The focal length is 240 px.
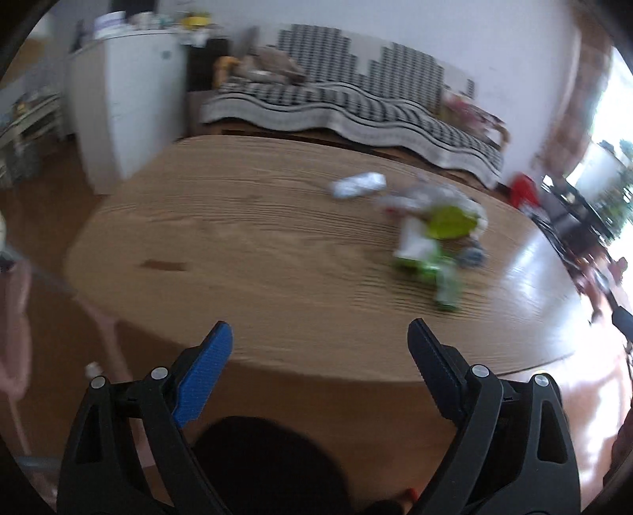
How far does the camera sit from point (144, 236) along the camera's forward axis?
0.975ft

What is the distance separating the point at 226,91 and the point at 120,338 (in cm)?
119.2

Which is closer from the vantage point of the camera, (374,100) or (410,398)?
(410,398)

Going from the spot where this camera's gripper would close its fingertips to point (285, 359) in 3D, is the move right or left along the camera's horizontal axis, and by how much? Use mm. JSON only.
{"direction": "left", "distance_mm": 32}

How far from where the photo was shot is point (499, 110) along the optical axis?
1.39m

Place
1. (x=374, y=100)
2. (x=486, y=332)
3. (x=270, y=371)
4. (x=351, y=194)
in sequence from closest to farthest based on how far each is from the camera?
1. (x=270, y=371)
2. (x=486, y=332)
3. (x=351, y=194)
4. (x=374, y=100)

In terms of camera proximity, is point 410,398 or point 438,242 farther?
point 438,242

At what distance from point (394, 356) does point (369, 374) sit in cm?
3.8

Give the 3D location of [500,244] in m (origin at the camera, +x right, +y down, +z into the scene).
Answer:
(0.422, -0.027, 0.444)

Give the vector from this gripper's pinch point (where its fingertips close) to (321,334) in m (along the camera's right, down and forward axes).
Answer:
(0.004, 0.048, 0.122)

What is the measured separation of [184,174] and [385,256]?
409 millimetres

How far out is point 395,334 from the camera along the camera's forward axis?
26.4 cm

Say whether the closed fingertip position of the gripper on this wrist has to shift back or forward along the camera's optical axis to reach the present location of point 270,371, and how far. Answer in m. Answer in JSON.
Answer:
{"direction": "forward", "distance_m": 0.089}

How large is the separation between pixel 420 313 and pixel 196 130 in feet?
6.26

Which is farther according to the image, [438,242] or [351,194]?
[351,194]

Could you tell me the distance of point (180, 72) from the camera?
110.0cm

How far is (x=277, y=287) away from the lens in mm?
285

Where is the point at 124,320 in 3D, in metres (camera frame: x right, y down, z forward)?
(-0.227, 0.075, 0.212)

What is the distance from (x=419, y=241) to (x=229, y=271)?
0.27 meters

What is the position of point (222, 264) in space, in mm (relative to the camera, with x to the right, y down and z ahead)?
(-120, 10, 292)

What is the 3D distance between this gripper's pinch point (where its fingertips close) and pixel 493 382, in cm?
9.4

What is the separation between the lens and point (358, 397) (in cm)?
22.8

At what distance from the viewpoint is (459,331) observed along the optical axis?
0.28 meters

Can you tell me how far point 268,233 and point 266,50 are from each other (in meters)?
1.50

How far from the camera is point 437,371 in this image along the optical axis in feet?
0.25

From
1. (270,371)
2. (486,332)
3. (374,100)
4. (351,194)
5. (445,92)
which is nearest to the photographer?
(270,371)

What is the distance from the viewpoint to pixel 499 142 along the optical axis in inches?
42.00
